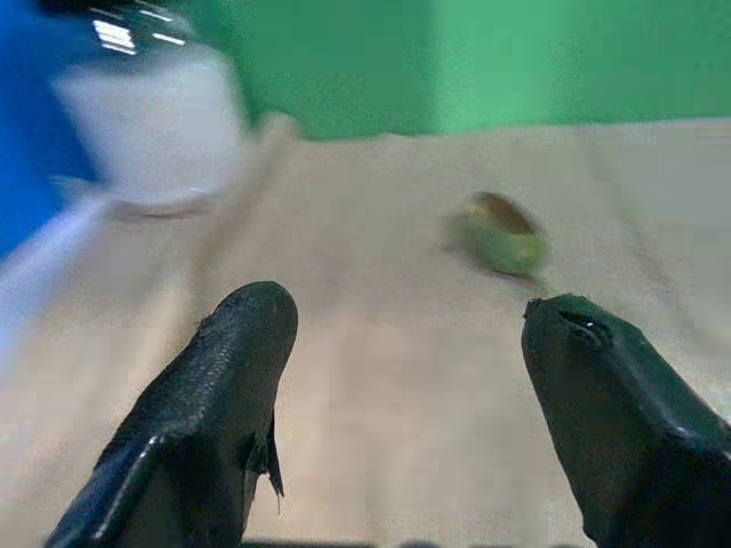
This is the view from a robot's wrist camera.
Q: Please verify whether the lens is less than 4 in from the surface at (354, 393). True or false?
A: false
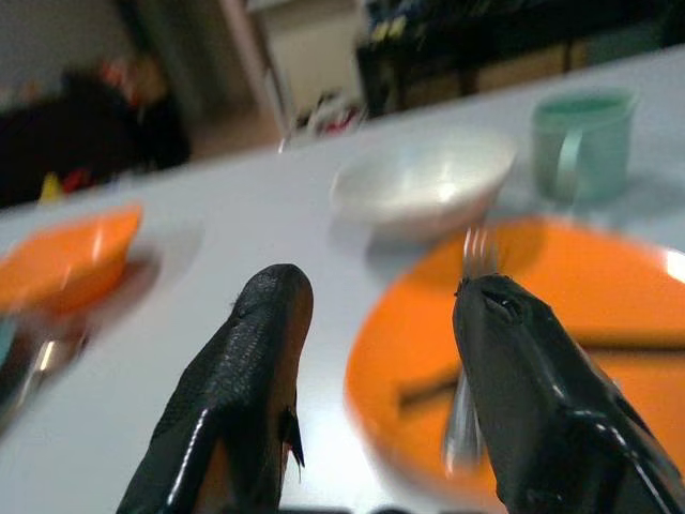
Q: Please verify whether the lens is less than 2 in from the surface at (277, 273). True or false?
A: false
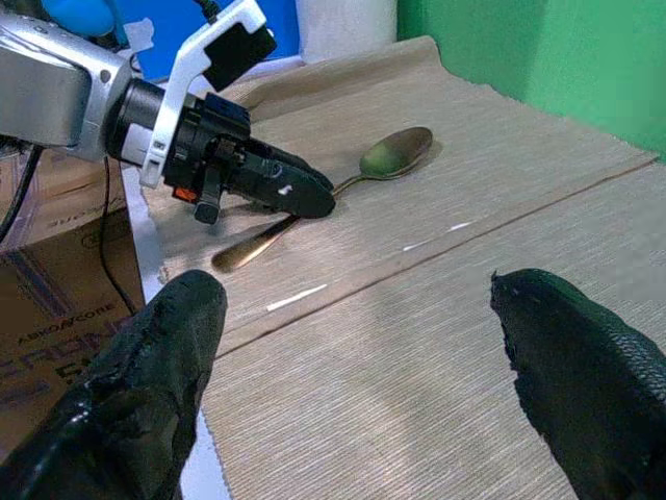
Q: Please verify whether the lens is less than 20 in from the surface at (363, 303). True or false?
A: true
